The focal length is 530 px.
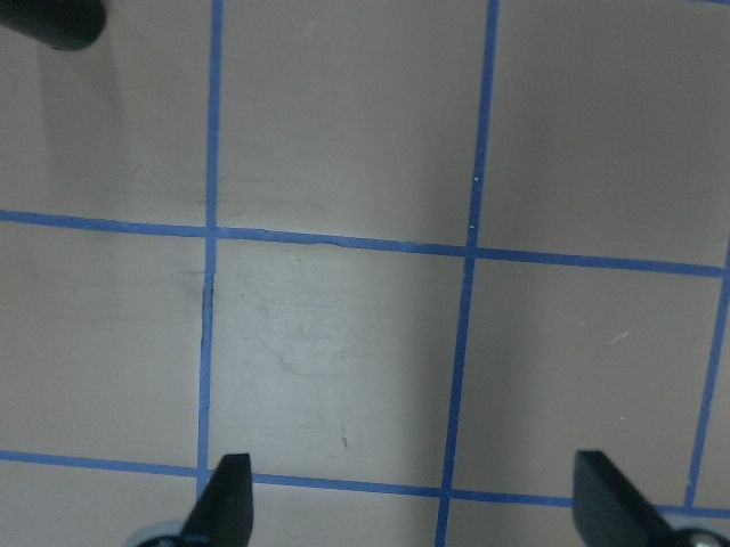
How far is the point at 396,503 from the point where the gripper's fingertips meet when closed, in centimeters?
40.0

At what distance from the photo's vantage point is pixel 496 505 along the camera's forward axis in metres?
0.52

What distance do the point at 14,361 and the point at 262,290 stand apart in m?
0.25

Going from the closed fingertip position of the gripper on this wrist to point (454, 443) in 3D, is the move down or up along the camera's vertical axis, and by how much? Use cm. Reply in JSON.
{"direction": "down", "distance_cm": 10.9}

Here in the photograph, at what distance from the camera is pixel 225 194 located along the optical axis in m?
0.48

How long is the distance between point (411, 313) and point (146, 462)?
0.30 m

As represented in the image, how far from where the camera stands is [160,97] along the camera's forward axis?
47.2 cm

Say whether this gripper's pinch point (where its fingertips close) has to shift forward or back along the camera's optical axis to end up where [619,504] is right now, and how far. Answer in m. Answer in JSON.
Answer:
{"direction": "back", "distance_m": 0.043}

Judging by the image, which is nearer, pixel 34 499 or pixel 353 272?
pixel 353 272

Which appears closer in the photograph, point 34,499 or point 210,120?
point 210,120

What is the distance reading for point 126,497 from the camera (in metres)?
0.52

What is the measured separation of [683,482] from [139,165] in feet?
1.98

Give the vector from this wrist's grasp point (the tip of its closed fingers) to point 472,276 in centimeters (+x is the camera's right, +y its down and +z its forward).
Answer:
(8.4, -5.5, 33.1)

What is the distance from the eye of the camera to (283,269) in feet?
1.61

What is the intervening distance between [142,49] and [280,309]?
0.861 ft

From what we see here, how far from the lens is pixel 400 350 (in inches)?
19.73

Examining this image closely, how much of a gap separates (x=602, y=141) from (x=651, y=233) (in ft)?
0.32

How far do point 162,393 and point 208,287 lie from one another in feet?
0.38

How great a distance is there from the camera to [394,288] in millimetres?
493

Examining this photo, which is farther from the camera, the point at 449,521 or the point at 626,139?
the point at 449,521

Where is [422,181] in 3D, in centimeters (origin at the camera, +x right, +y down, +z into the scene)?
(4.8, -8.2, 48.0)

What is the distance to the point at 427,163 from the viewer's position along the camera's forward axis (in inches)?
18.81

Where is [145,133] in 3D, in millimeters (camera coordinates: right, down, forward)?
(-203, -125, 476)

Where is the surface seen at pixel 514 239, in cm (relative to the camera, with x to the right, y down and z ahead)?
(13.3, -3.0, 48.6)

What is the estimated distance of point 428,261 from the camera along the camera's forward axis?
1.606 feet
